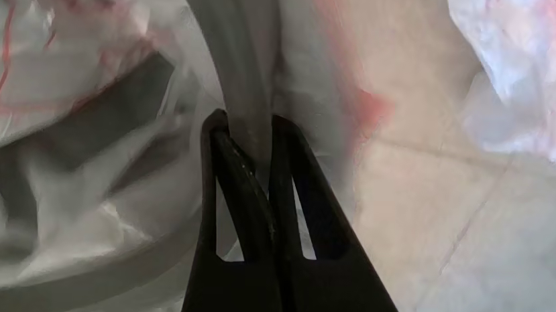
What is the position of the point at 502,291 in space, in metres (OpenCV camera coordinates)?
(0.251, 0.152, 0.516)

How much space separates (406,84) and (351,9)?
0.273ft

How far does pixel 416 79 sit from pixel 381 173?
0.101m

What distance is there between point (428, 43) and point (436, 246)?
23.0 centimetres

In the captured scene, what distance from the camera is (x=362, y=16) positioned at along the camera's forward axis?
35.5cm

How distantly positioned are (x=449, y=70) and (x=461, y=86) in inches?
0.73

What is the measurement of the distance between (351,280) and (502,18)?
238 mm

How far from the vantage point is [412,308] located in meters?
0.546

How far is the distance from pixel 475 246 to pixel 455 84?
0.193 m

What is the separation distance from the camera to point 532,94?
0.920ft

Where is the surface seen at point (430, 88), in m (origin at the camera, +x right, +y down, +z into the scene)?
(0.131, -0.059, 0.386)

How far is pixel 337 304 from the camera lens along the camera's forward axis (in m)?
0.079

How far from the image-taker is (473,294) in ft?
1.712

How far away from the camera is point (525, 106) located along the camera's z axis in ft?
0.936

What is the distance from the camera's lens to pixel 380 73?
1.251 feet

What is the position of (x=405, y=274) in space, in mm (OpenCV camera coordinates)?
(144, 135, 513)

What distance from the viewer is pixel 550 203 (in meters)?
0.444

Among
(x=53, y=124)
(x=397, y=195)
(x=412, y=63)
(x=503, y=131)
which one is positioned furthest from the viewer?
(x=397, y=195)

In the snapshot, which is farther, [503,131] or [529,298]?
[529,298]

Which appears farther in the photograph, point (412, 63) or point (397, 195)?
point (397, 195)

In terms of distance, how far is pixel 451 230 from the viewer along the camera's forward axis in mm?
472

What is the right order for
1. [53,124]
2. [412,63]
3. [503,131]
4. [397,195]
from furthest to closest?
[397,195], [412,63], [503,131], [53,124]
